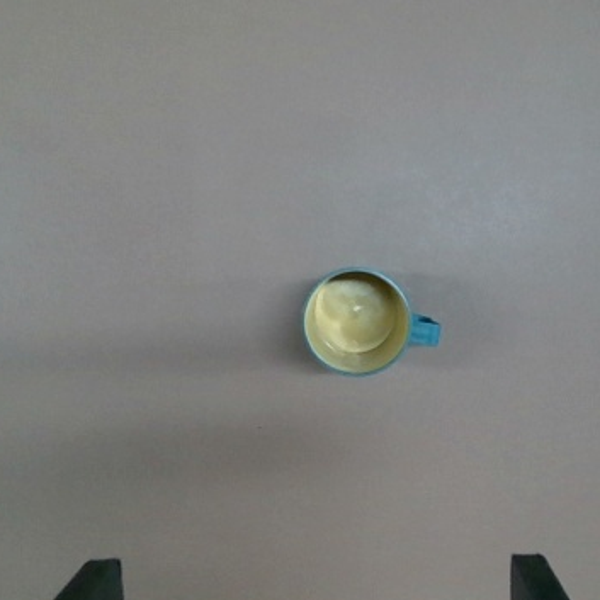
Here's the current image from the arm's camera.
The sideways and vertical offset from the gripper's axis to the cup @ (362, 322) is 1.6 centimetres to the right and 1.7 centimetres up.
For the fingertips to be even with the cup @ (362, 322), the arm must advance 42.5 centimetres.
